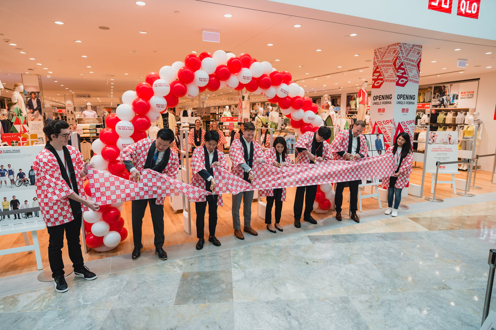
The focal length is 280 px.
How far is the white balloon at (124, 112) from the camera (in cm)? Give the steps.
Endpoints: (115, 112), (134, 112)
Actual size ≈ 25.9 cm
Size in pixels = 134 - 115 = 19 px
Depth = focal length * actual size / size in pixels = 280 * 25.9 / 19 = 381.7 cm
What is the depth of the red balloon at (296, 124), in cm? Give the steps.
Endpoints: (290, 122), (304, 123)
Actual size ≈ 26.7 cm
Size in pixels = sqrt((304 - 290)^2 + (123 - 122)^2) = 14 px
Depth = focal length * actual size / size in pixels = 280 * 26.7 / 14 = 534.0 cm
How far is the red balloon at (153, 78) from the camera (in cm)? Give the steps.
Endpoints: (146, 82), (156, 72)
Actual size ≈ 20.2 cm
Size in pixels = sqrt((156 - 146)^2 + (82 - 72)^2) = 14 px
Depth = focal length * actual size / size in pixels = 280 * 20.2 / 14 = 404.0 cm
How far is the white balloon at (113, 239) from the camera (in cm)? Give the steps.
Endpoints: (103, 239), (120, 239)
Actual size ≈ 23.0 cm
Size in pixels = 120 - 103 = 17 px
Depth = focal length * actual size / size in pixels = 280 * 23.0 / 17 = 378.8 cm
